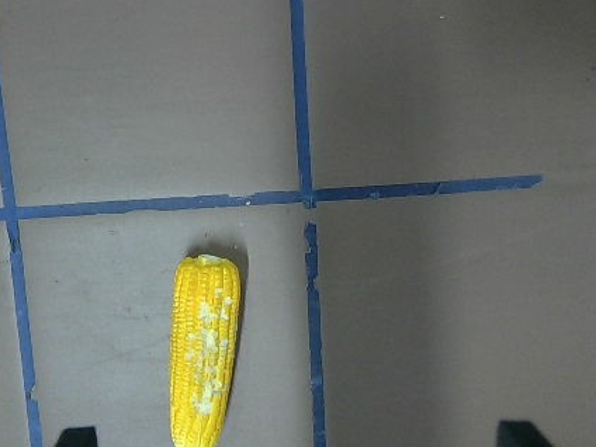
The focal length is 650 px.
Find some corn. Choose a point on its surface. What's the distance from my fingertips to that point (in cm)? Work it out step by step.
Where the fingertips would meet: pixel (291, 439), depth: about 16.0 cm
Corn: pixel (207, 281), depth: about 48.7 cm
Forward = object depth - fingertip depth = 48.7 - 16.0 = 32.7 cm
Right of the fingertips: about -3.9 cm
Down from the fingertips: about 0.1 cm
Total distance = sqrt(forward^2 + right^2 + down^2) = sqrt(32.7^2 + (-3.9)^2 + 0.1^2) = 32.9 cm
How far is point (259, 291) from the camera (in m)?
0.52
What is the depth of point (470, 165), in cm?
50.6
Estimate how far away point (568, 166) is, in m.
0.50
